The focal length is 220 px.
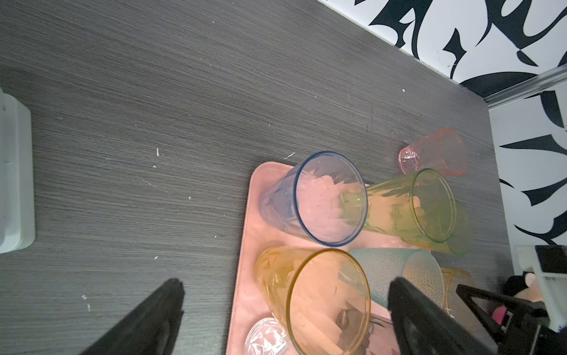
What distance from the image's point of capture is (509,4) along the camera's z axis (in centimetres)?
44.9

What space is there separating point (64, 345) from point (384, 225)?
0.37 m

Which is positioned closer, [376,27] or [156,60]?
[156,60]

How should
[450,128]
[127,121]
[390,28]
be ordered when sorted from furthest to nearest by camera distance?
[390,28] → [450,128] → [127,121]

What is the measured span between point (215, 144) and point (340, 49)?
1.087 feet

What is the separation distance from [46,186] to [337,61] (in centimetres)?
47.5

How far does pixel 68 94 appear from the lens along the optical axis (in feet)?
0.81

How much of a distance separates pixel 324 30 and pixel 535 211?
73.9cm

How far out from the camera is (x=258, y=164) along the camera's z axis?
328 mm

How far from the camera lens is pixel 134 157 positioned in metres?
0.26

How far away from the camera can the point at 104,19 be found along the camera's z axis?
0.891ft

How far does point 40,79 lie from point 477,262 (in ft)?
2.72

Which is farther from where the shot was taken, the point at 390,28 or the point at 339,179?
the point at 390,28

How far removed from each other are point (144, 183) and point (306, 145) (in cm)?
24.3

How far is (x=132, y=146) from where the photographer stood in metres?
0.26

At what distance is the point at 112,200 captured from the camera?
0.25m

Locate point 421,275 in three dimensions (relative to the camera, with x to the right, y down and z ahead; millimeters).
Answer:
(173, 114, 274)

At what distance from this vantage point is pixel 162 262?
26.0 centimetres

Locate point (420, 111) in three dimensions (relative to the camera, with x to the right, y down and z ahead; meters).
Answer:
(0.337, -0.153, 0.523)

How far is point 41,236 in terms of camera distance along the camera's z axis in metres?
0.22

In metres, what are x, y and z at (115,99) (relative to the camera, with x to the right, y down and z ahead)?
(-0.209, -0.090, 0.264)

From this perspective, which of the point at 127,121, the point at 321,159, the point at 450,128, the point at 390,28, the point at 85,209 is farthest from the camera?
the point at 390,28

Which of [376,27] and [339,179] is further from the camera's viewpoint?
[376,27]
